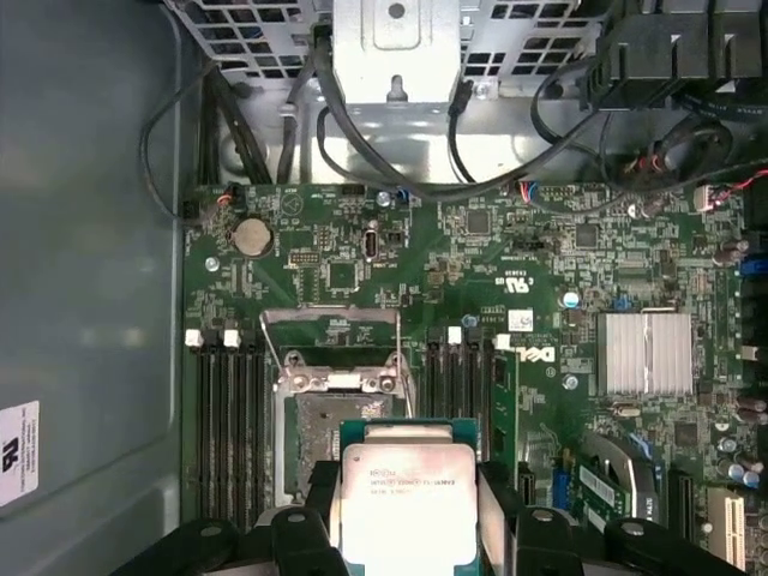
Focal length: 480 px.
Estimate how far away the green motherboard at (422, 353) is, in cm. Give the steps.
True size ≈ 29.7 cm
Edge pixels: (185, 355), (737, 352)
Size in pixels = sqrt((737 - 185)^2 + (355 - 352)^2) = 552 px
Distance = focal length * true size / size in pixels = 480 * 29.7 / 552 = 25.8 cm
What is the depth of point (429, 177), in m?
0.273
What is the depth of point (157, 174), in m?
0.240
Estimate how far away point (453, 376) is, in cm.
25.2
